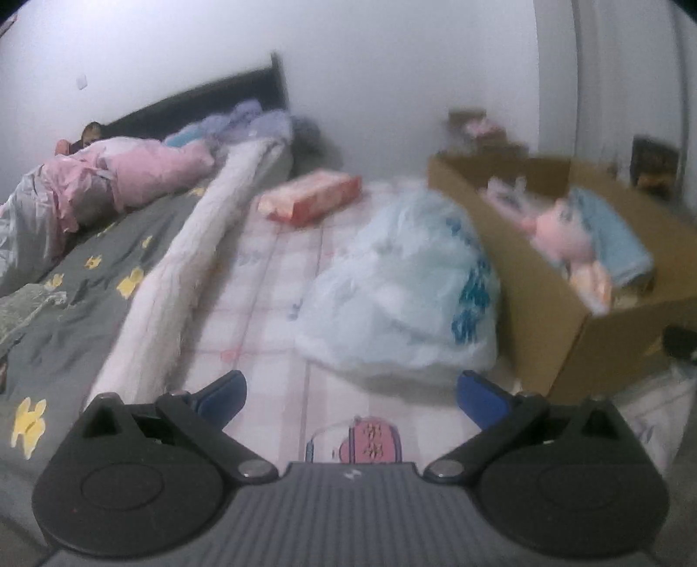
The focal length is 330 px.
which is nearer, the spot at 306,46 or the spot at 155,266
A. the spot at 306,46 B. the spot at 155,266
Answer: B. the spot at 155,266
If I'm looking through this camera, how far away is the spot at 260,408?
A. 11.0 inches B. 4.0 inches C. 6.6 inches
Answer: A. 11.0 inches
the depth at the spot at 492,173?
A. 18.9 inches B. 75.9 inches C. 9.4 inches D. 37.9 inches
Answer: A. 18.9 inches
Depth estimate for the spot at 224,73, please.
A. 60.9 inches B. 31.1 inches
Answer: A. 60.9 inches
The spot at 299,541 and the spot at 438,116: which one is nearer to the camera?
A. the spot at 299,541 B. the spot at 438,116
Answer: A. the spot at 299,541
